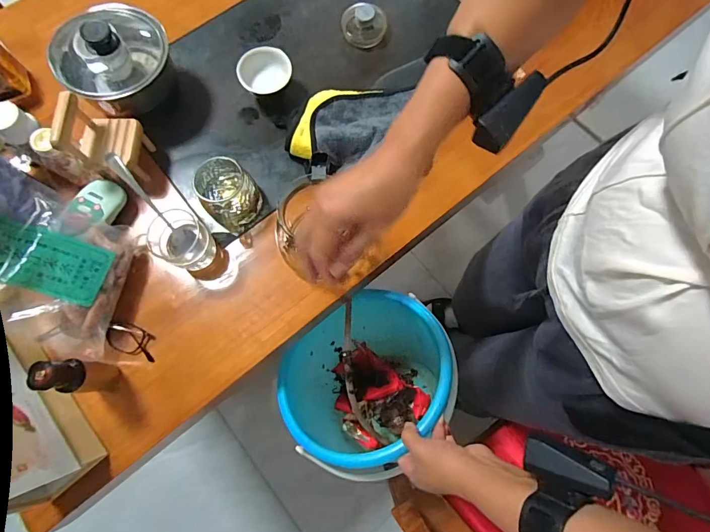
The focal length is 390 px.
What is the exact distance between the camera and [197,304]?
0.556 metres

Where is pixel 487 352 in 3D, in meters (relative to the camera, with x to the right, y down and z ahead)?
(0.253, 0.165, 0.749)

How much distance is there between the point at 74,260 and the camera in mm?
502

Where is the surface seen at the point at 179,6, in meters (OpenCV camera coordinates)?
(-0.316, -0.467, 0.706)

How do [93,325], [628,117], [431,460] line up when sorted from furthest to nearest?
1. [628,117]
2. [93,325]
3. [431,460]

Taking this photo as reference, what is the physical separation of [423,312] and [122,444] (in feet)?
1.427

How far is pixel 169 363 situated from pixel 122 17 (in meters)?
0.517

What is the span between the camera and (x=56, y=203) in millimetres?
524

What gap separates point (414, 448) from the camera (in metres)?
0.442

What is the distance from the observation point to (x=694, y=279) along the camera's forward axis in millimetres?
261

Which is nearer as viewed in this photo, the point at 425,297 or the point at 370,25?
the point at 370,25

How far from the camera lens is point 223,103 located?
64.2 cm

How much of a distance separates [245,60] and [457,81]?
0.425 m

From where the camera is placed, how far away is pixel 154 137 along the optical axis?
2.015ft

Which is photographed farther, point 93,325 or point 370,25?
point 370,25

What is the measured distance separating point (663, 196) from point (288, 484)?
44.03 inches

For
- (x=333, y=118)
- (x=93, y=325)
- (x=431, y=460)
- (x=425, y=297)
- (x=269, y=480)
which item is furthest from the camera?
(x=425, y=297)

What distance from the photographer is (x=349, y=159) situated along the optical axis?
0.583 metres

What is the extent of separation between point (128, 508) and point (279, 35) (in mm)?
1218

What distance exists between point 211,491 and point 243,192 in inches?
36.42

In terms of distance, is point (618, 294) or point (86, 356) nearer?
point (618, 294)

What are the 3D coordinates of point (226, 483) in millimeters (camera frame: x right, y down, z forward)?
(-355, 603, 1088)

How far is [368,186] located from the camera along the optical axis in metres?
0.324
